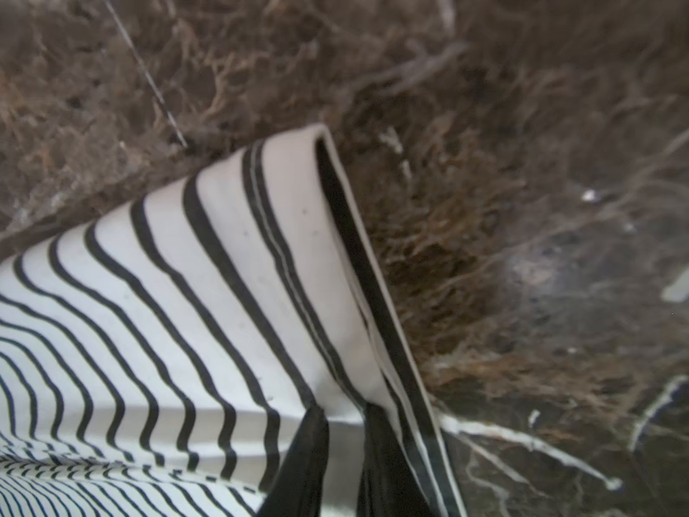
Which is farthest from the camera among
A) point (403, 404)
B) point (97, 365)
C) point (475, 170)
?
point (97, 365)

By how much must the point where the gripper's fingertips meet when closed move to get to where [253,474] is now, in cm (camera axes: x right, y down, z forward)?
(-3.4, 2.3, 1.0)

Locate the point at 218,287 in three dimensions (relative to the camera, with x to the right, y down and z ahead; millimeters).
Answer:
(-34, 7, 79)

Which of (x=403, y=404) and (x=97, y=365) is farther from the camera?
(x=97, y=365)

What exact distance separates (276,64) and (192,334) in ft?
0.243

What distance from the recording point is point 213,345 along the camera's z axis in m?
0.089

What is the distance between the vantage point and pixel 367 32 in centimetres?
5.5

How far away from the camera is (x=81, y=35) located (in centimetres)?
6.8

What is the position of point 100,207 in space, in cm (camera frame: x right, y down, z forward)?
(-7.6, -1.5, 8.9)

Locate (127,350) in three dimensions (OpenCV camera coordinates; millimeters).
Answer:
(-76, 30, 101)

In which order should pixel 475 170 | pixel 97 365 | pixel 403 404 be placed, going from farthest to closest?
pixel 97 365 → pixel 403 404 → pixel 475 170

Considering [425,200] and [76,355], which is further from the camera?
[76,355]

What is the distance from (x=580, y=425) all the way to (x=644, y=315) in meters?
0.036

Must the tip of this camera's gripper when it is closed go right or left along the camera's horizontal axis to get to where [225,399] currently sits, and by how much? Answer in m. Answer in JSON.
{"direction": "left", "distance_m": 0.042}

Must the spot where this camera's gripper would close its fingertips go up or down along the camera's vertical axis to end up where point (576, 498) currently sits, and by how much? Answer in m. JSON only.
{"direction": "down", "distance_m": 0.023}

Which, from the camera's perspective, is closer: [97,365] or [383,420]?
[383,420]

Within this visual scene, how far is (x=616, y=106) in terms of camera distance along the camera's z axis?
0.051 meters

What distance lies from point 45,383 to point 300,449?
125mm

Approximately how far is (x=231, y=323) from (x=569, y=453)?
0.107 metres

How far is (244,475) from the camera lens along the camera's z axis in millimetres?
108

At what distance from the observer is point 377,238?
0.072 metres

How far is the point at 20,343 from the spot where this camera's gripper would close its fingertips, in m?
0.131

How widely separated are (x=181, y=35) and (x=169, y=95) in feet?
0.042

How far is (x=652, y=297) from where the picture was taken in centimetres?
6.3

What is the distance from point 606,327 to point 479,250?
0.113 ft

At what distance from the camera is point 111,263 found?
8.3cm

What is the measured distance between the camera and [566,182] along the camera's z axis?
0.058 metres
